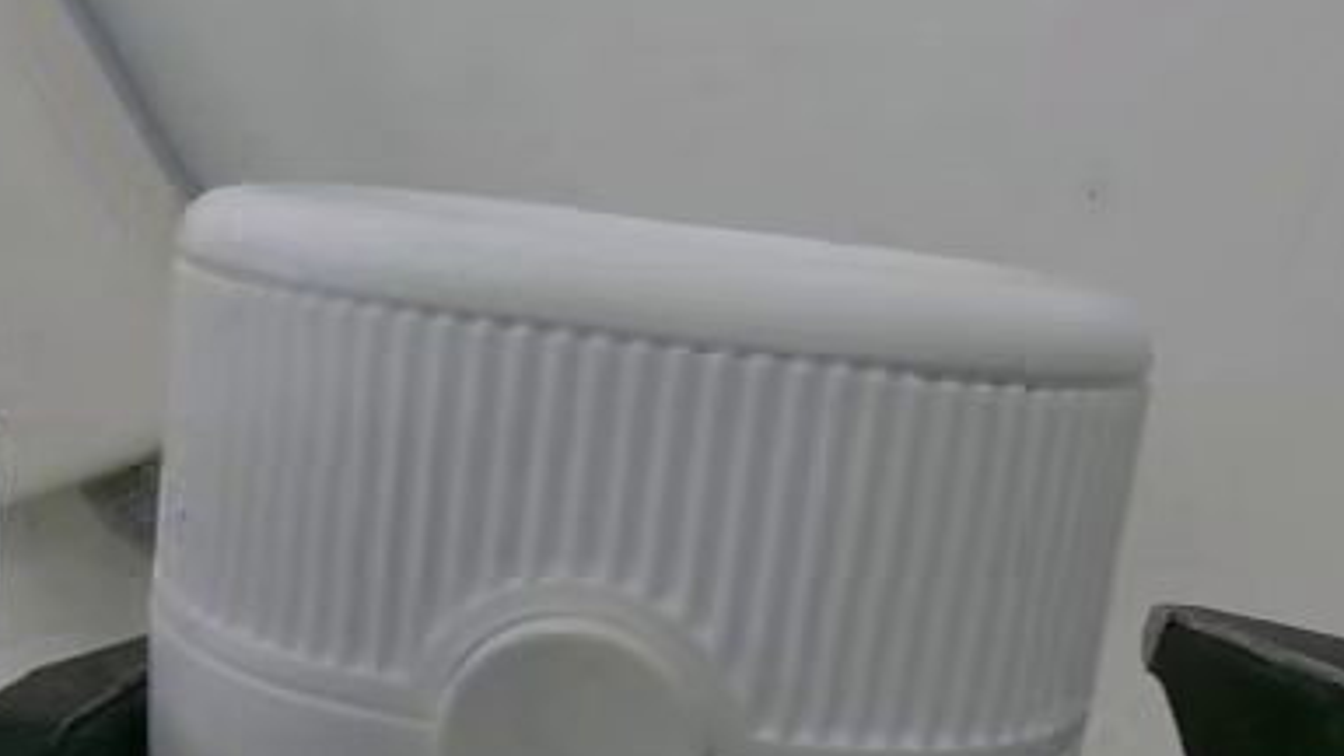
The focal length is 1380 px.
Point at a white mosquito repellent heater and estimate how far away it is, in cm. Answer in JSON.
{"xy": [628, 610], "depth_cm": 6.7}
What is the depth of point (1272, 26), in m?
0.208
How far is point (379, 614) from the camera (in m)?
0.067
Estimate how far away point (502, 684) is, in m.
0.065
